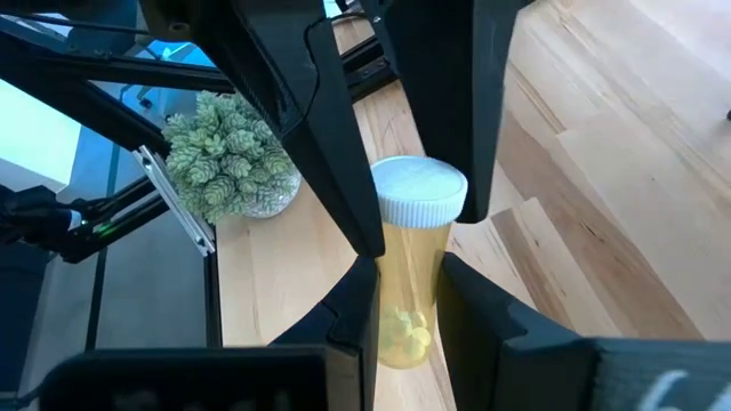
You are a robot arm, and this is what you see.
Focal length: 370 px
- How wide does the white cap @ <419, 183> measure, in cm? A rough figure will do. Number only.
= 2
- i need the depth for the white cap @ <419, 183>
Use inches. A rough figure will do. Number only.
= 4
